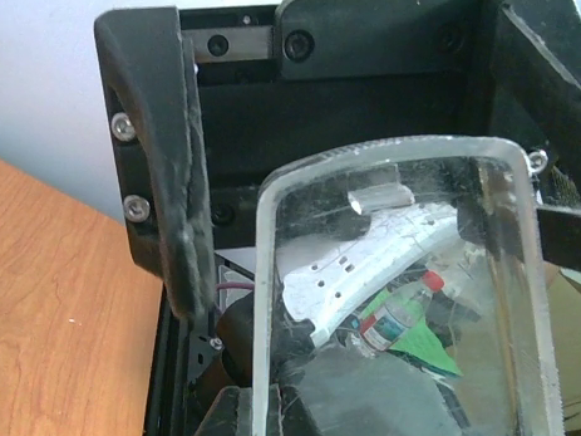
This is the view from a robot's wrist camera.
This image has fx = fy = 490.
(1) So is the cover at (405, 312) further from the camera than 22 cm, would you say? Reply YES or NO.
Solution: NO
(2) Distance of pixel (117, 324) from the lens? Report lengths in cm. Just the number.
Solution: 51.4
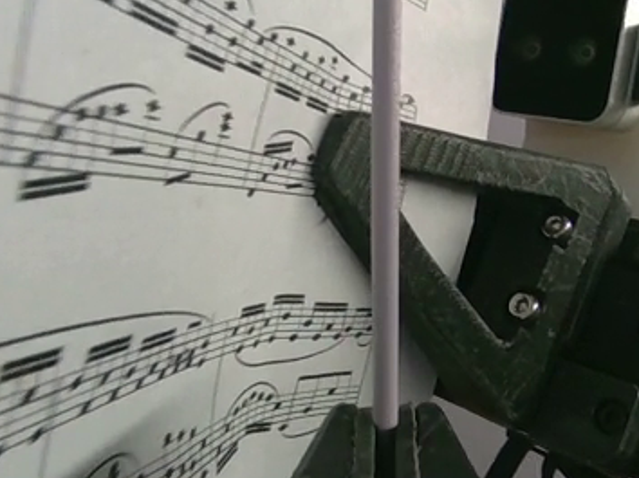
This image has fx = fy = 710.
(3) So is pixel (80, 36) further from the camera than 16 cm, would you say? Reply YES or NO.
Solution: NO
(4) Distance of pixel (526, 154) from the lens? Report lengths in cm. Just the number.
Solution: 15.4
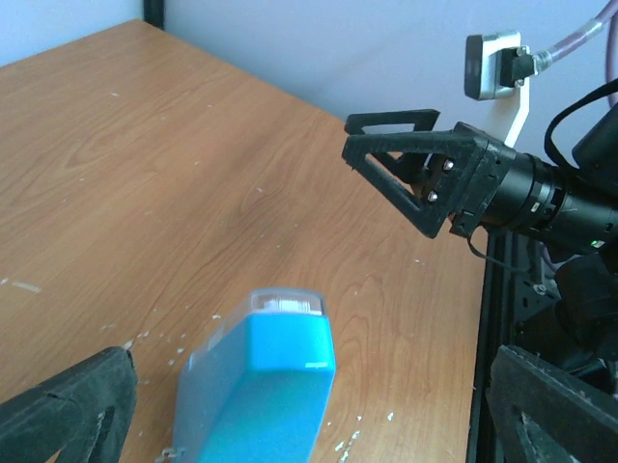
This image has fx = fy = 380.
(5) So is pixel (126, 38) further from the camera than 37 cm, would you say? Reply YES or NO.
Solution: YES
(6) Distance of the blue metronome at (266, 386) from the lens? Report lengths in cm. Just the number.
Solution: 15.7
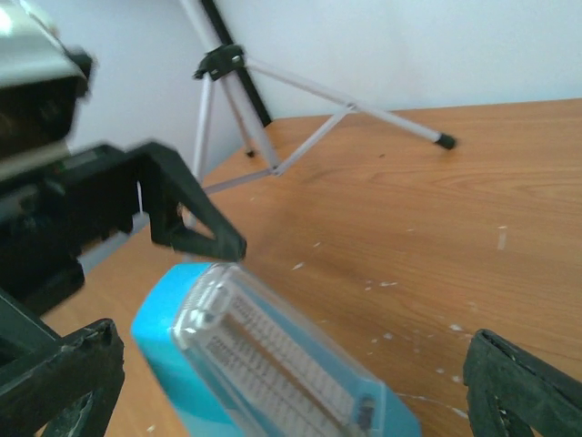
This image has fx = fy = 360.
(7) So is the metronome at (273, 364) further from the camera than 30 cm, would you say? Reply YES or NO.
Solution: NO
(8) Distance of pixel (427, 210) from the lens? Report lengths in cm. Just the number.
Solution: 41.3
